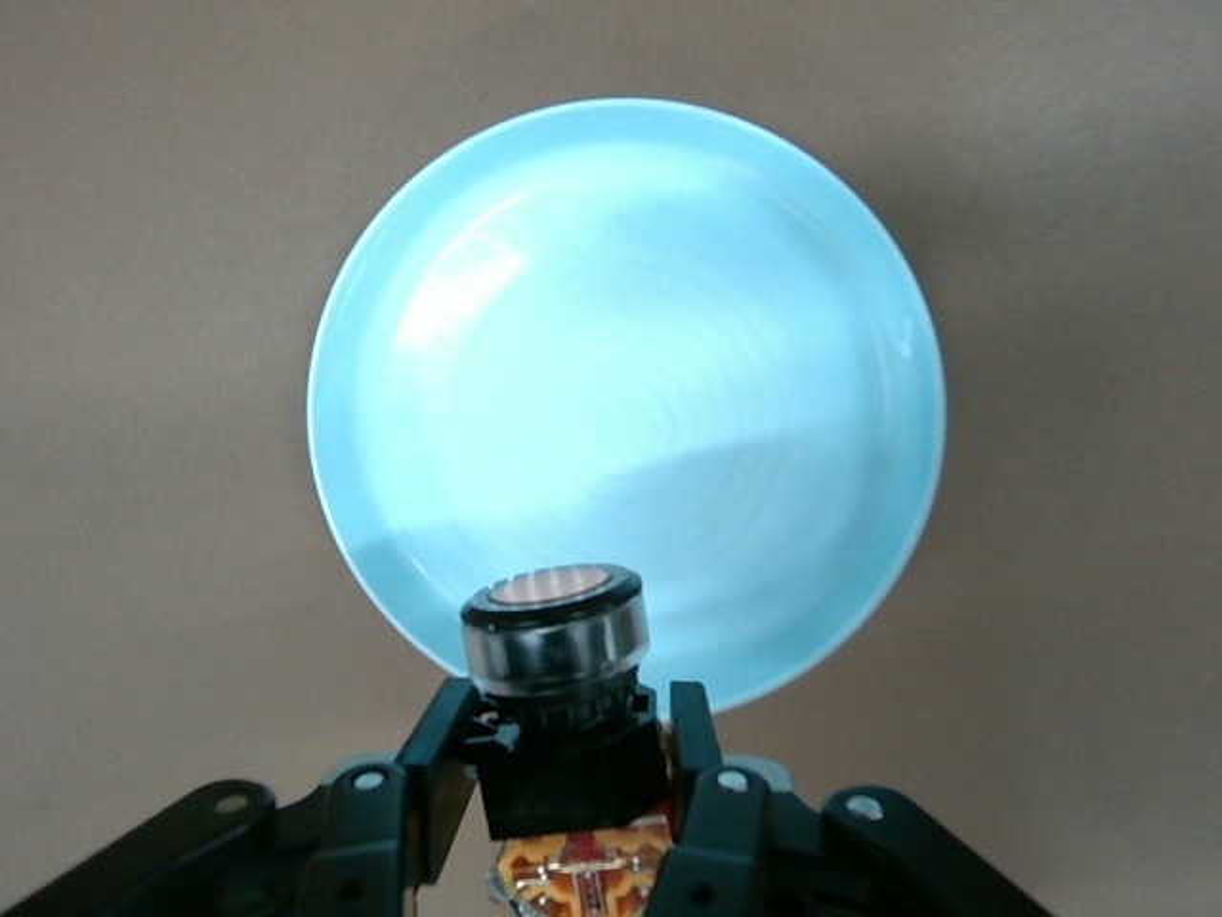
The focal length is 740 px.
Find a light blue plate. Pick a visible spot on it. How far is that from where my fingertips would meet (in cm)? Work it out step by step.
Where the fingertips would meet: at (570, 746), depth ≈ 16.4 cm
Light blue plate: at (625, 335), depth ≈ 21.8 cm
Forward = object depth - fingertip depth = 21.8 - 16.4 = 5.4 cm
Right of the fingertips ≈ 1.3 cm
Down from the fingertips ≈ -10.1 cm
Total distance = √(forward² + right² + down²) = √(5.4² + 1.3² + (-10.1)²) = 11.5 cm
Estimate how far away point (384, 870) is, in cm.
9.0
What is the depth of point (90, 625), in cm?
25.6
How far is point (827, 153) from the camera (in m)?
0.212
